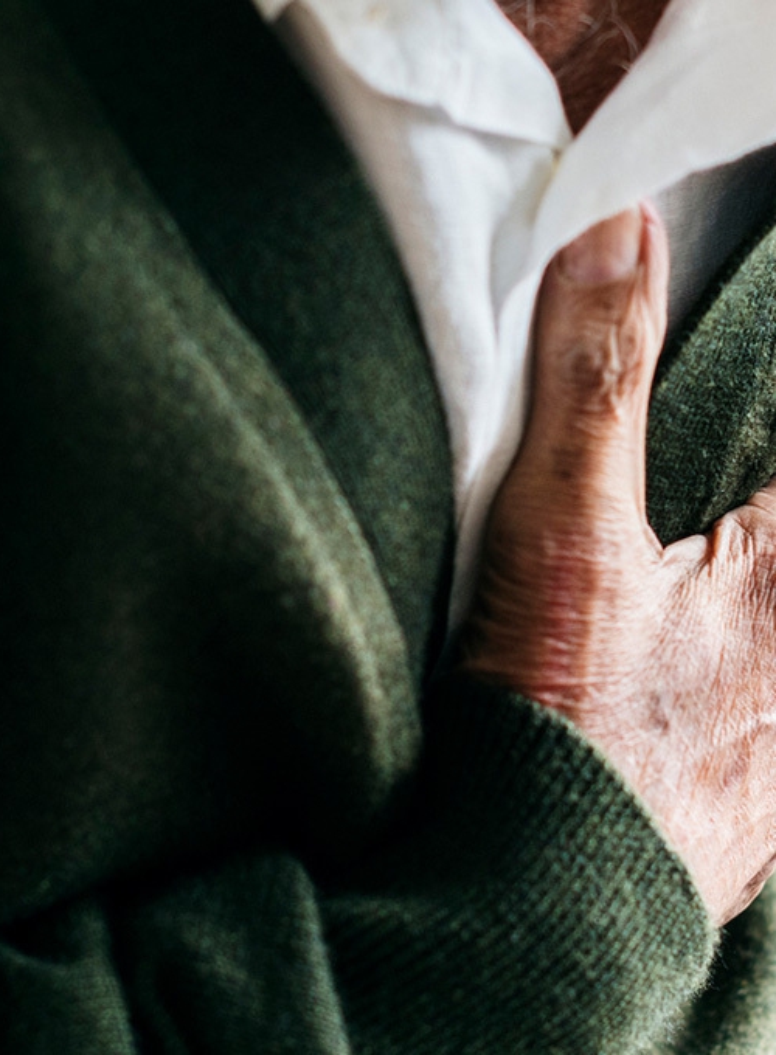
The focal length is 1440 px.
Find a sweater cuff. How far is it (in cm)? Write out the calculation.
Position in the image: (564, 868)
Edge pixels: (449, 678), (663, 1032)
Size in the image = √((663 - 449)² + (1032 - 678)²) = 414 px
Real size ≈ 8.3 cm
Depth = focal length · real size / size in the image = 1440 · 8.3 / 414 = 28.9 cm
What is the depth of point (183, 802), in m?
0.286
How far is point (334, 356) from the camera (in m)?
0.271
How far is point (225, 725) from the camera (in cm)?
28.8
